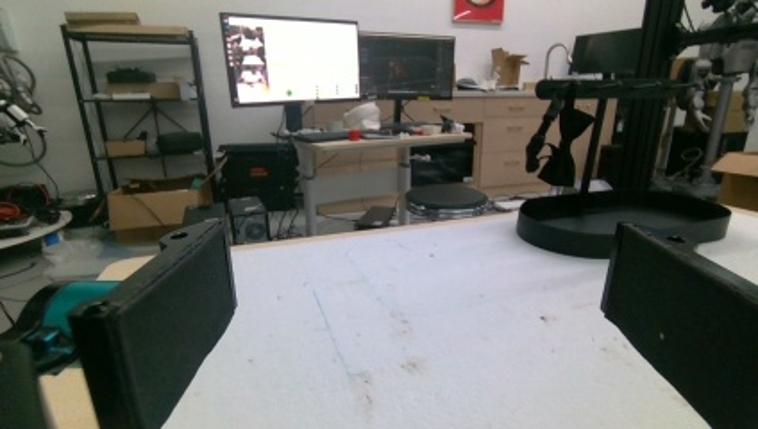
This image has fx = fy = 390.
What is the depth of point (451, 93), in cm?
205.8
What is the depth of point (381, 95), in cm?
198.5
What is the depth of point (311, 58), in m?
1.716
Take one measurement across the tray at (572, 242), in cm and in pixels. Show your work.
True span ≈ 29.0 cm
Edge pixels: (517, 231), (729, 214)
Span in pixels = √((729 − 517)² + (231 − 214)²) = 213 px
